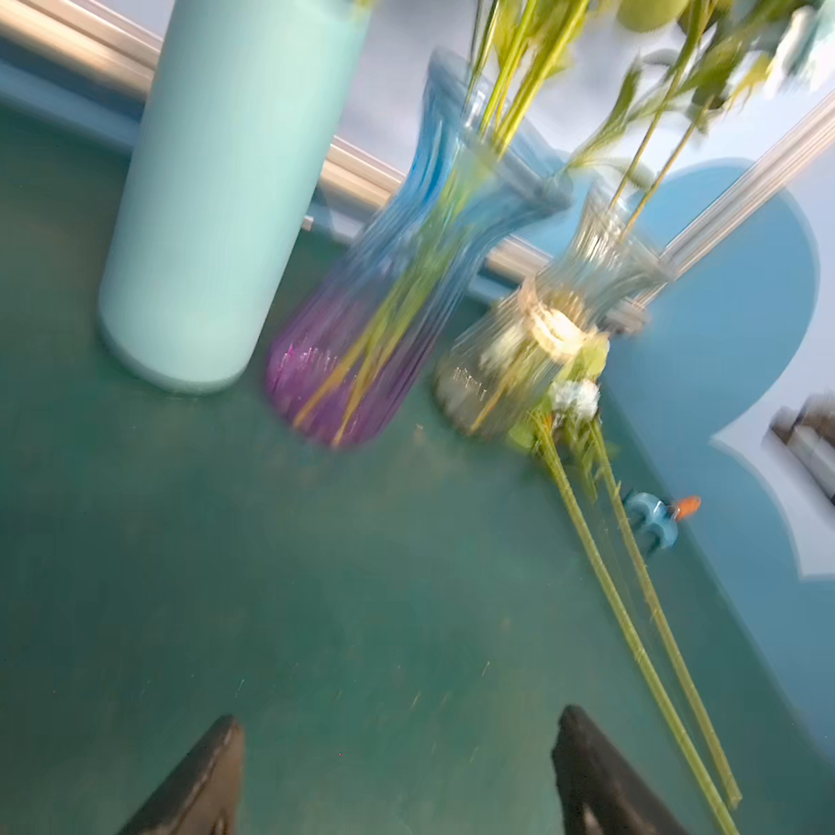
Measured at the fingertips, my distance to the vase near x=351, y=352 is 22.1 cm.
